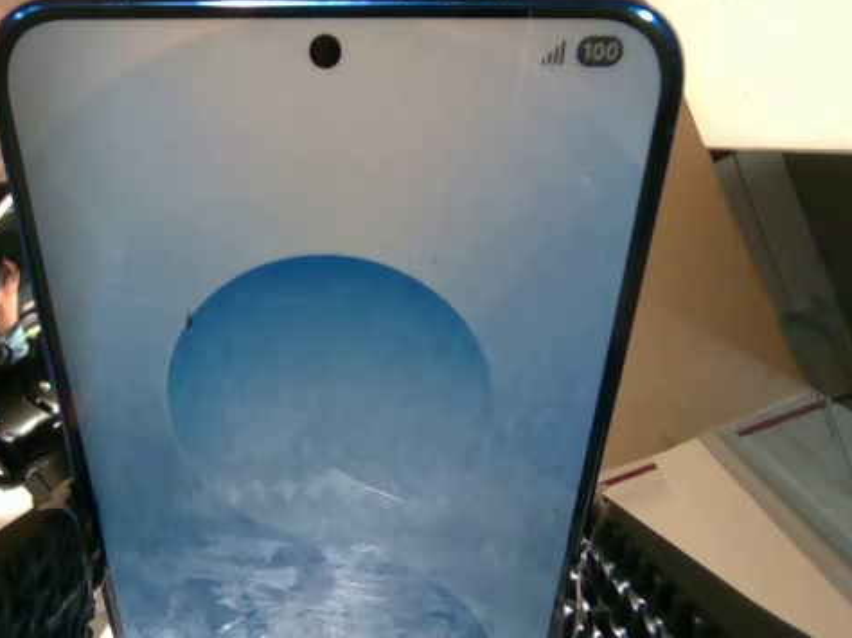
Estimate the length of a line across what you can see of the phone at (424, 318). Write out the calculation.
True size: about 8.0 cm
Edge pixels: (42, 318), (631, 318)
Size in pixels = 631 - 42 = 589 px
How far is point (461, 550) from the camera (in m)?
0.093
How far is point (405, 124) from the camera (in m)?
0.069
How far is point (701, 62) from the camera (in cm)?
72.7
